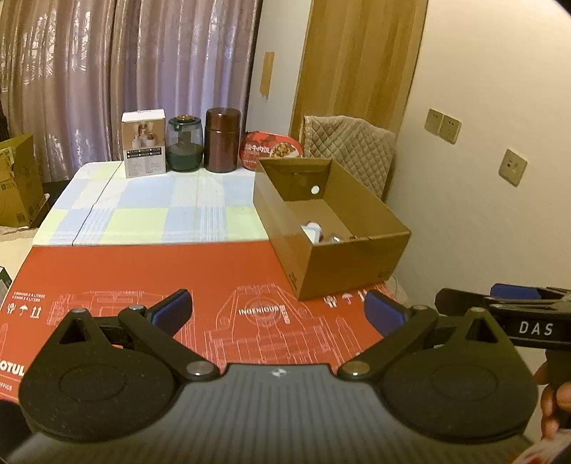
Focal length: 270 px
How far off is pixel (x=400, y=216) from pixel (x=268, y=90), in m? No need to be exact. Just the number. 0.82
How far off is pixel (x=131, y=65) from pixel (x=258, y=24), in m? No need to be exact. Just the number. 0.79
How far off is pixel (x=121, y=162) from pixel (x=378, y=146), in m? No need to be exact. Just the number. 0.96
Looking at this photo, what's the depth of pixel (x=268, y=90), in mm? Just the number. 1119
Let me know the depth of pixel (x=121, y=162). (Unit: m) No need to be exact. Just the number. 0.79
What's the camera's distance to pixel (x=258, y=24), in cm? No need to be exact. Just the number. 124
